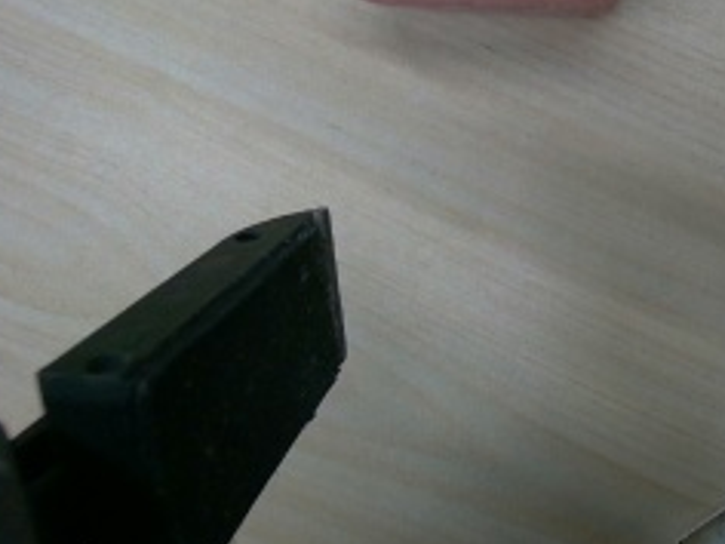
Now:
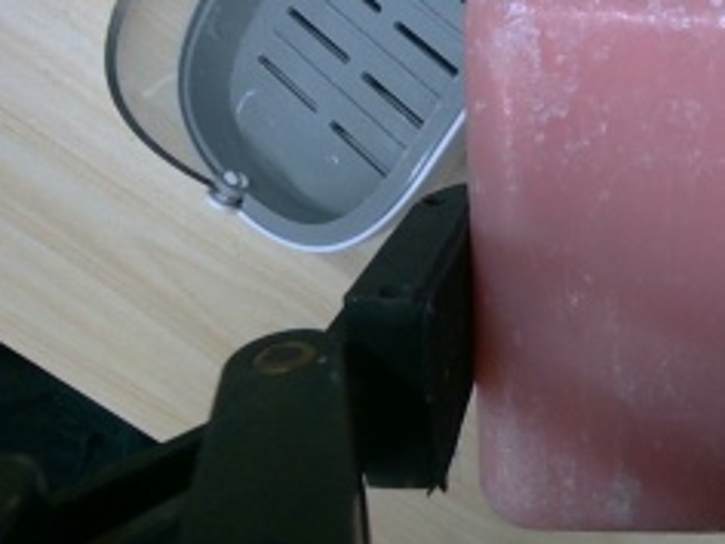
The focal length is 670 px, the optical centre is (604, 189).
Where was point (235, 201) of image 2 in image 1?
out of view
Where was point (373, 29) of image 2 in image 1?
out of view
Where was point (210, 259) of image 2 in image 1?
out of view
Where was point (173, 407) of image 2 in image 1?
out of view
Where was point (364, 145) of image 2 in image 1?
out of view
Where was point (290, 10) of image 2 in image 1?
out of view
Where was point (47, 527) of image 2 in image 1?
on the gripper
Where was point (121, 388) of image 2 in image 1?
out of view
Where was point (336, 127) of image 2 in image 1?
out of view
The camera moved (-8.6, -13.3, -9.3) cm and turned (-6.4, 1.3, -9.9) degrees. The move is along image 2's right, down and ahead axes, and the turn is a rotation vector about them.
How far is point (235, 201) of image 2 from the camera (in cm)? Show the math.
Same point in image 1: out of view, so can't triangulate
Depth by eye ~ 17.7 cm
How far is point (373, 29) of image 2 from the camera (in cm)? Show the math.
Same point in image 1: out of view, so can't triangulate
Depth by eye ~ 18.1 cm
